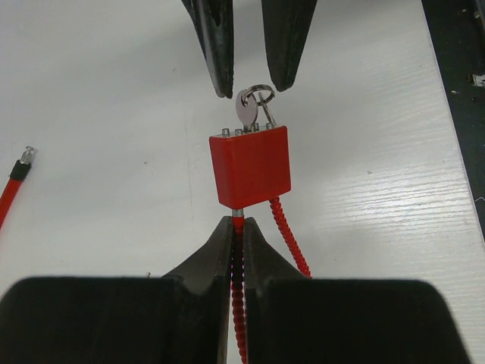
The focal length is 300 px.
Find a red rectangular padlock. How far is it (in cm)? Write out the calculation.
Location: (250, 161)
Edges: (214, 174), (288, 163)
Size in pixels = √((288 - 214)² + (174 - 163)²) = 75 px
Real size ≈ 3.2 cm
Distance from the camera = focal length · real size / size in pixels = 300 · 3.2 / 75 = 12.8 cm
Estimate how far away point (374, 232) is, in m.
0.239
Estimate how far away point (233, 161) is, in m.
0.116
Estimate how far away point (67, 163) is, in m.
0.375
